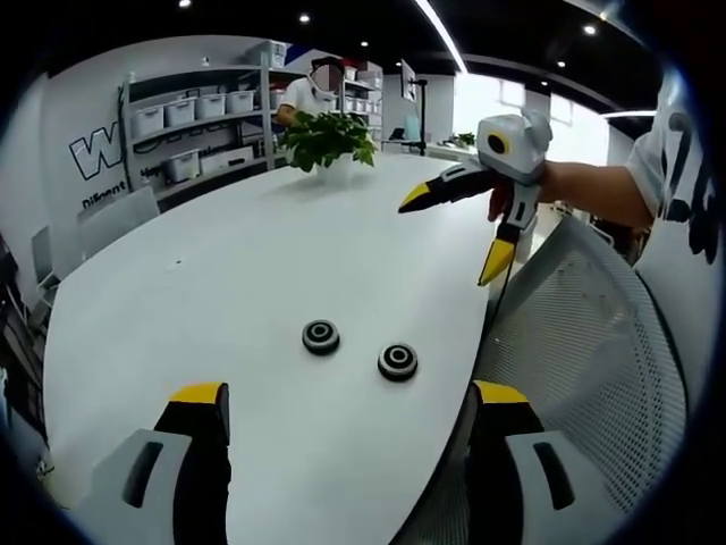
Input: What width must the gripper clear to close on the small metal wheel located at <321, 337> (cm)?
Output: The breadth of the small metal wheel located at <321, 337> is about 4.3 cm.
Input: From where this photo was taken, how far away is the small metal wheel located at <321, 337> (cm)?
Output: From the viewpoint of this photo, the small metal wheel located at <321, 337> is 26.5 cm away.
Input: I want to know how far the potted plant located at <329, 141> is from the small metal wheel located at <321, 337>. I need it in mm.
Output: The potted plant located at <329, 141> and the small metal wheel located at <321, 337> sit about 732 mm from each other.
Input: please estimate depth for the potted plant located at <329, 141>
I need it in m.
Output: The potted plant located at <329, 141> appears at a camera distance of 0.748 m.
